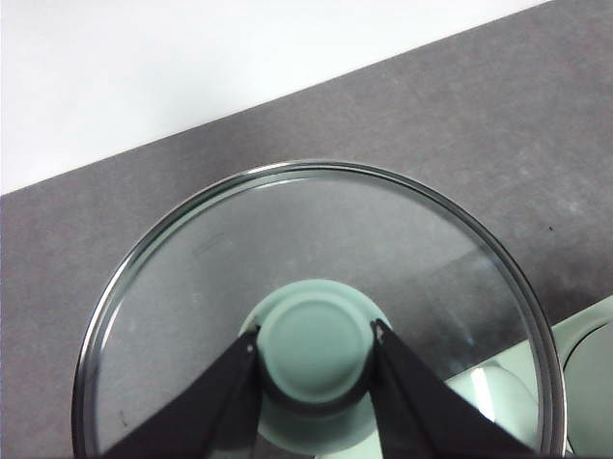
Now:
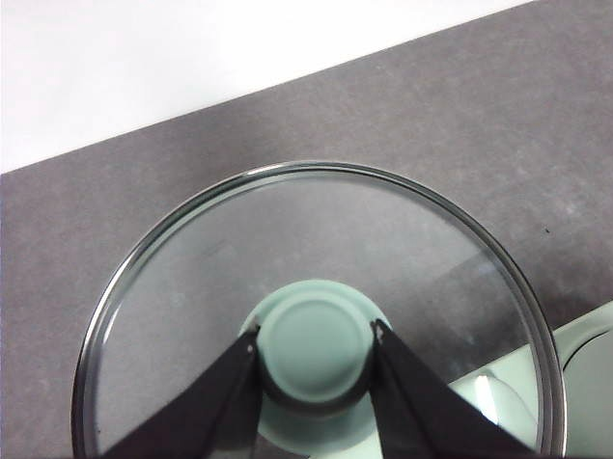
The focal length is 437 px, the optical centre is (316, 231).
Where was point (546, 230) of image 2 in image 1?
[550, 228]
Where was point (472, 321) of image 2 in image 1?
[479, 316]
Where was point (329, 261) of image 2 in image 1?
[340, 261]
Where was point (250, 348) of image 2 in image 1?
on the gripper
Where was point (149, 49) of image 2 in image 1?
[166, 65]
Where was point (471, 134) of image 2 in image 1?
[475, 137]
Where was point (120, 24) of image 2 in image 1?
[140, 43]
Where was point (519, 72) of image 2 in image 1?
[521, 76]
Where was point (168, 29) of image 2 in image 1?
[184, 46]
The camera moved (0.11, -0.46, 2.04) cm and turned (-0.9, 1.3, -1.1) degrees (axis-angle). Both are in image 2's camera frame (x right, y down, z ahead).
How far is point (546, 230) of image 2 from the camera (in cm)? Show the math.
In image 1: (550, 228)
Lens distortion: small
Without the rotation = (550, 228) rotated by (0.9, -1.3, 1.1) degrees = (538, 226)
Parallax in x = 538 - 546 = -8 px, too small to triangulate
Estimated depth: about 44.9 cm
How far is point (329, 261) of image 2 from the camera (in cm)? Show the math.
In image 1: (340, 261)
Lens distortion: small
Without the rotation = (340, 261) rotated by (0.9, -1.3, 1.1) degrees = (330, 254)
Parallax in y = 254 - 261 = -7 px, too small to triangulate
Estimated depth: about 39.2 cm
